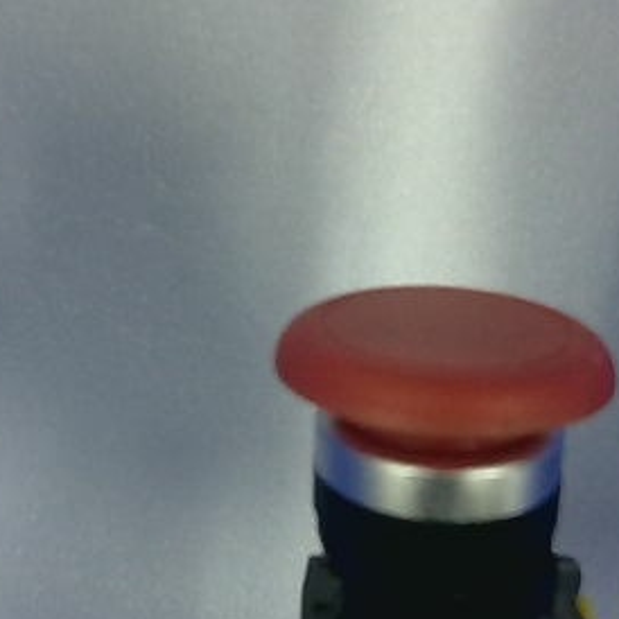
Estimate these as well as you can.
What does the red cap measure across? About 0.040 meters
I'd like the distance from the camera to the red cap. About 0.119 meters
